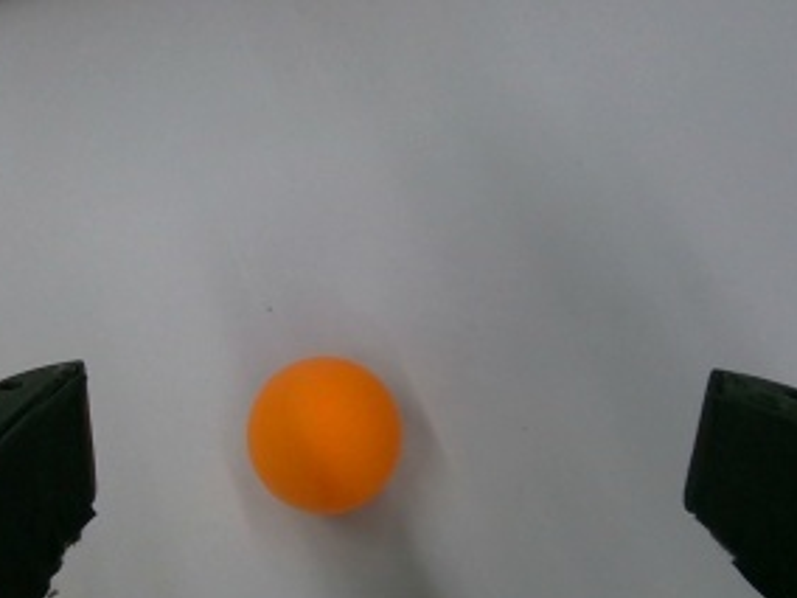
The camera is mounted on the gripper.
Before the grasp: does the ball fit within a 1.7 centimetres grip aperture?
A) Yes
B) No

B

